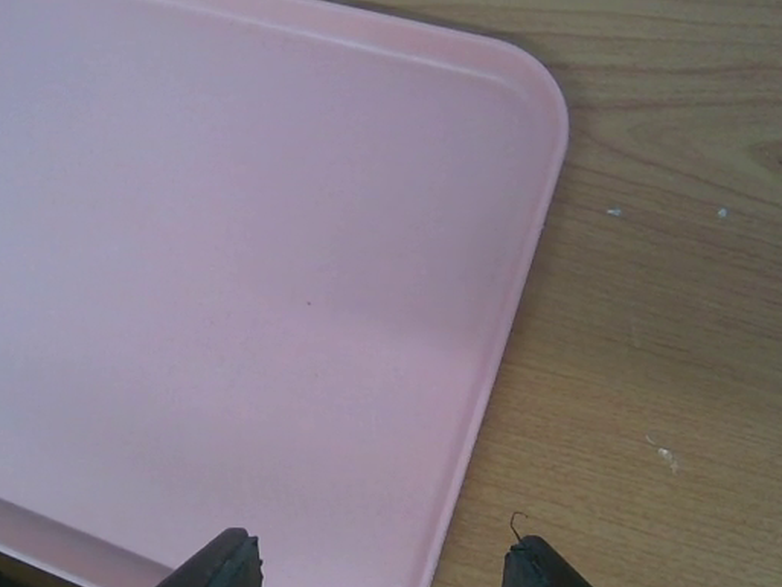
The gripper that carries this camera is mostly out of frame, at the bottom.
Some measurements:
the pink tray at (221, 227) horizontal offset from tool tip (m; positive means right): -0.06
the pink tray at (221, 227) forward separation from the gripper tips along the tool axis (m): 0.15
